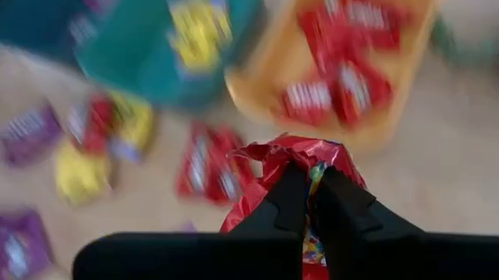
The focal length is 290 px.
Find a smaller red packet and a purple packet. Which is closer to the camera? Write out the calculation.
Smaller red packet: pixel (306, 96), depth ≈ 28.1 cm
Purple packet: pixel (24, 247), depth ≈ 32.5 cm
Depths: 28.1 < 32.5
Closer to the camera: smaller red packet
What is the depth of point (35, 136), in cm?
36.8
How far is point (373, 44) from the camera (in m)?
0.30
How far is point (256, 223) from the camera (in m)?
0.06
